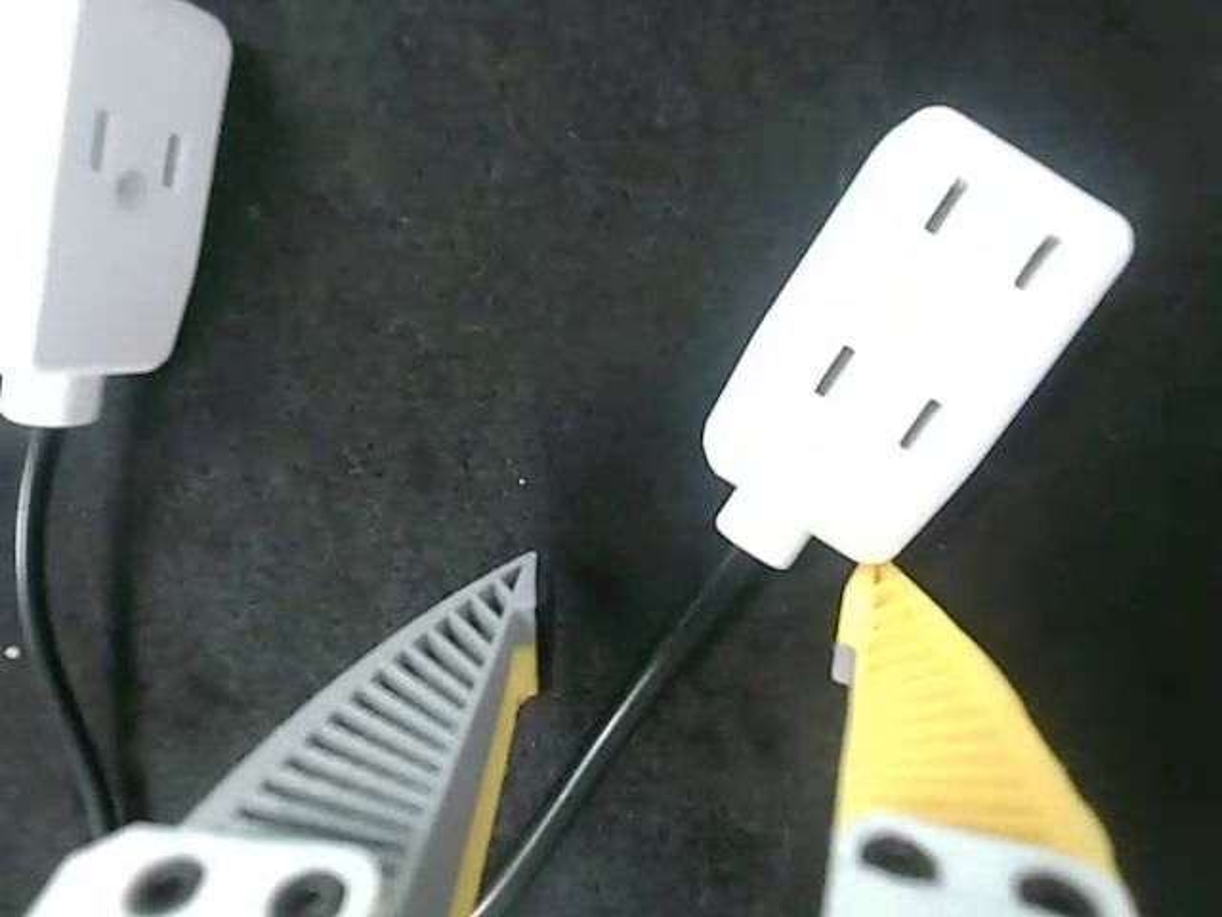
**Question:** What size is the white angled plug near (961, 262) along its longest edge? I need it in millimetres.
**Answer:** 57 millimetres

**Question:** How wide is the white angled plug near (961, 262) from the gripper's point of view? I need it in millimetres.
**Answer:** 31 millimetres

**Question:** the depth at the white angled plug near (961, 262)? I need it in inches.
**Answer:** 4 inches

